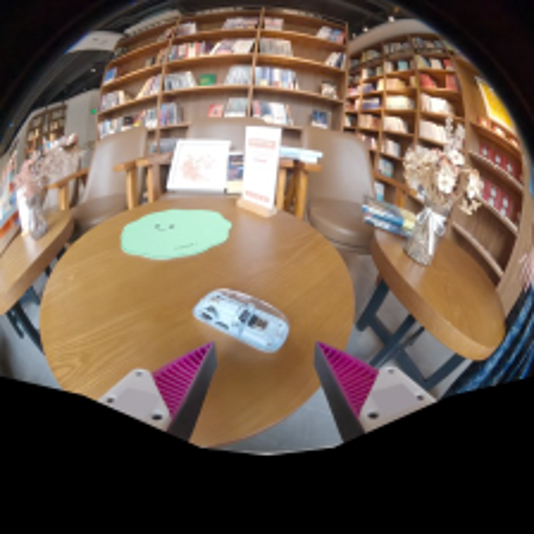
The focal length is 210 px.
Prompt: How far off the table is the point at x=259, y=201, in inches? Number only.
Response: 1.1

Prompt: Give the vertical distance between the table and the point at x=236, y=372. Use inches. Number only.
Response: 0.0

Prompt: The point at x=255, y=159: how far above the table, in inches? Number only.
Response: 5.2

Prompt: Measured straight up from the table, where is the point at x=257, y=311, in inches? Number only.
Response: 0.8

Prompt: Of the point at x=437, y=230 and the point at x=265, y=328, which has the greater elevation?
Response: point at x=437, y=230

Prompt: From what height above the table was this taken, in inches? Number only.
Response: 8.1

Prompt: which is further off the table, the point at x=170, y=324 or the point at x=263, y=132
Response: point at x=263, y=132

